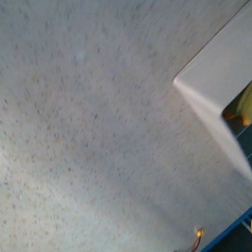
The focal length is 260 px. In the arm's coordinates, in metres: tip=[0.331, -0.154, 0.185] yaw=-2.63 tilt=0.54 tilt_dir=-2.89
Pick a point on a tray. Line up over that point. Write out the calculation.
Tray: pixel (224, 73)
Spot straight below the gripper: (18, 59)
Gap right in the picture: about 0.187 m
Gap up in the picture: about -0.032 m
Picture right, in the arm's axes = (cos(yaw), sin(yaw)) = (cos(-2.63), sin(-2.63)) = (-0.872, -0.490)
Picture up, in the arm's axes = (-sin(yaw), cos(yaw)) = (0.490, -0.872)
Move = gap right * picture right + gap up * picture up = 0.187 * (-0.872, -0.490) + (-0.032) * (0.490, -0.872) = (-0.179, -0.064) m
Target = tip + move = (0.331, -0.154) + (-0.179, -0.064) = (0.152, -0.218) m
Distance to move = sqrt((-0.179)^2 + (-0.064)^2) = 0.190 m
Lined up already (within 0.02 m)? 0.190 >= 0.02, so no
